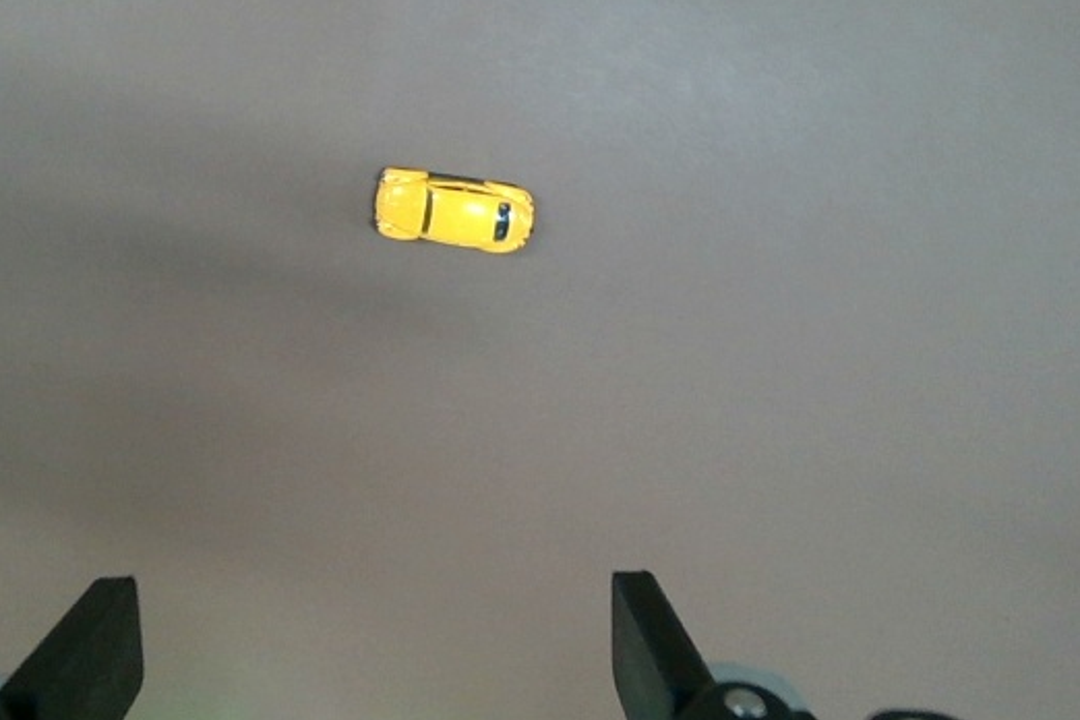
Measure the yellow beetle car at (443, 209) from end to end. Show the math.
True size ≈ 10.5 cm
Opposite edges: (375, 200), (533, 221)
Size in the image = √((533 - 375)² + (221 - 200)²) = 159 px
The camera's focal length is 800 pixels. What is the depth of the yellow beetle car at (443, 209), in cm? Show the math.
Depth = focal length · true size / size in the image = 800 · 10.5 / 159 = 52.8 cm
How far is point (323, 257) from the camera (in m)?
0.570
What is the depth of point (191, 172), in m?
0.565
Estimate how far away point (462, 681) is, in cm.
63.7
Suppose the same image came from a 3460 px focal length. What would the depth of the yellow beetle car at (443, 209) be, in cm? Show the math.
Depth = focal length · true size / size in the image = 3460 · 10.5 / 159 = 228.5 cm
